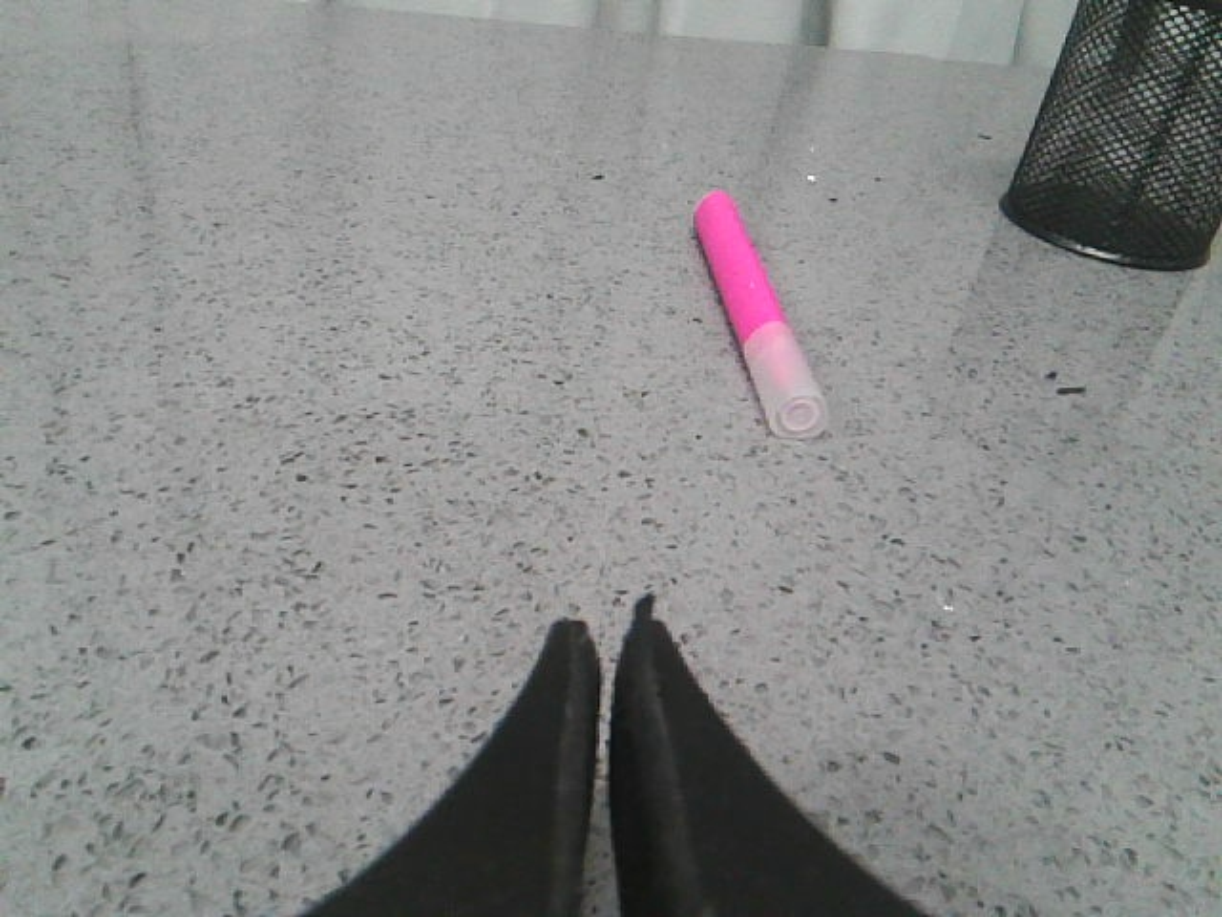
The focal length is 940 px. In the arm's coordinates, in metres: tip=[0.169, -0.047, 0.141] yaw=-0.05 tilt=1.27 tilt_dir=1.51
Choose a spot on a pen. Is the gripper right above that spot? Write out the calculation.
Pen: at (755, 310)
Where the gripper would land: (579, 868)
Error right in the picture ≈ 0.045 m
Error up in the picture ≈ 0.161 m
Picture right, in the arm's axes = (cos(yaw), sin(yaw)) = (cos(-0.05), sin(-0.05)) = (0.999, -0.050)
Picture up, in the arm's axes = (-sin(yaw), cos(yaw)) = (0.050, 0.999)
Move = error right × picture right + error up × picture up = 0.045 × (0.999, -0.050) + 0.161 × (0.050, 0.999) = (0.053, 0.159) m
Target = tip + move = (0.169, -0.047) + (0.053, 0.159) = (0.222, 0.112) m
Length of the move = √(0.053² + 0.159²) = 0.168 m
Lined up (within 0.02 m)? 0.168 ≥ 0.02, so no
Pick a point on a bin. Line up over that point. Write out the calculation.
Bin: at (1133, 136)
Where the gripper would land: (579, 868)
Error right in the picture ≈ 0.191 m
Error up in the picture ≈ 0.265 m
Picture right, in the arm's axes = (cos(yaw), sin(yaw)) = (cos(-0.05), sin(-0.05)) = (0.999, -0.050)
Picture up, in the arm's axes = (-sin(yaw), cos(yaw)) = (0.050, 0.999)
Move = error right × picture right + error up × picture up = 0.191 × (0.999, -0.050) + 0.265 × (0.050, 0.999) = (0.204, 0.255) m
Target = tip + move = (0.169, -0.047) + (0.204, 0.255) = (0.373, 0.208) m
Length of the move = √(0.204² + 0.255²) = 0.327 m
Lined up to begin with (within 0.02 m)? 0.327 ≥ 0.02, so no
